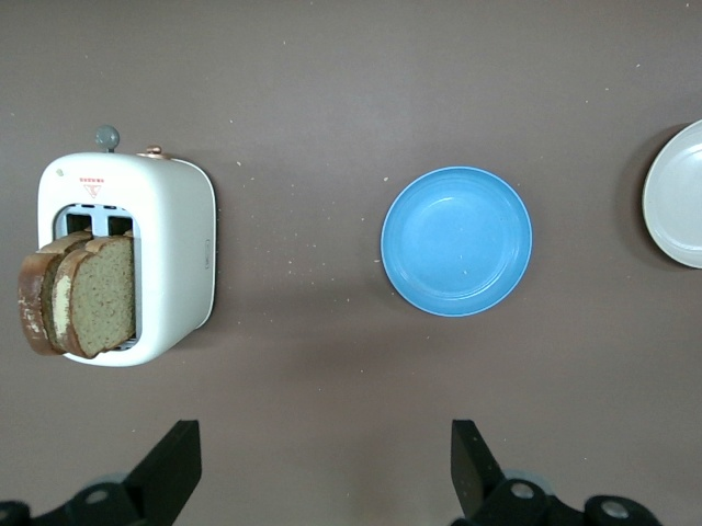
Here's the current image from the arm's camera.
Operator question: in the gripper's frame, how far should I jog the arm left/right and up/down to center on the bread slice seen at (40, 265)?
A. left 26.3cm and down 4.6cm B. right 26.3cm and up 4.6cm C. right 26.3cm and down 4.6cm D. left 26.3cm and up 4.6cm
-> D. left 26.3cm and up 4.6cm
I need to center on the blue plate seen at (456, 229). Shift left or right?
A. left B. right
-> B. right
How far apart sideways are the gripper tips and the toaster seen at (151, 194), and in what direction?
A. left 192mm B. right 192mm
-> A. left 192mm
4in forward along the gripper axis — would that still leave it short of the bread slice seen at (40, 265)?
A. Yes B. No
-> A. Yes
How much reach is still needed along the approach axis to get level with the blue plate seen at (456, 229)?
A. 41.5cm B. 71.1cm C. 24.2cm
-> A. 41.5cm
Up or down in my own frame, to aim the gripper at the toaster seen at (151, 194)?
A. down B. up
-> B. up
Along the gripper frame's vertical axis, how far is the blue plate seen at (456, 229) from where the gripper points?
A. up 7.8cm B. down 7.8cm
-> A. up 7.8cm
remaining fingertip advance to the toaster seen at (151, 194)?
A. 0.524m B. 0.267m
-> B. 0.267m
